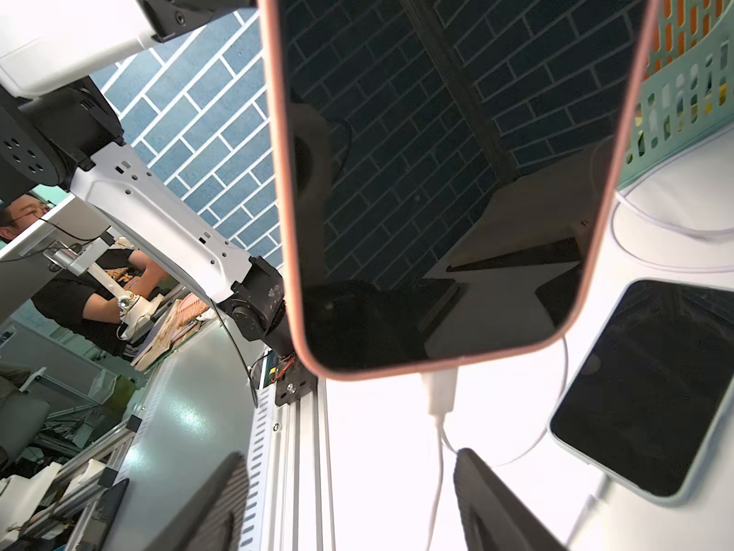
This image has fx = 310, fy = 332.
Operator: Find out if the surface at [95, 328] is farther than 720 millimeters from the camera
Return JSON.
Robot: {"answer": true}
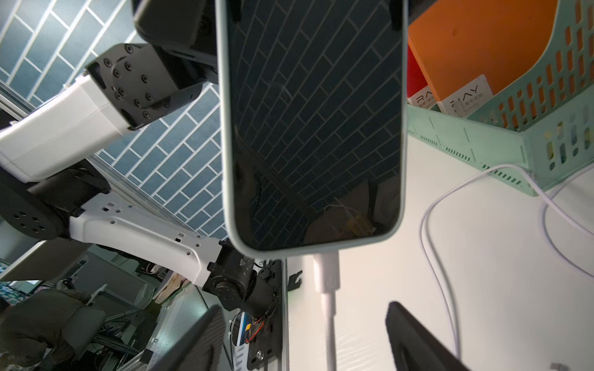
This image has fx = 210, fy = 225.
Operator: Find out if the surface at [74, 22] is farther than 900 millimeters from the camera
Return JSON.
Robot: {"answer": false}
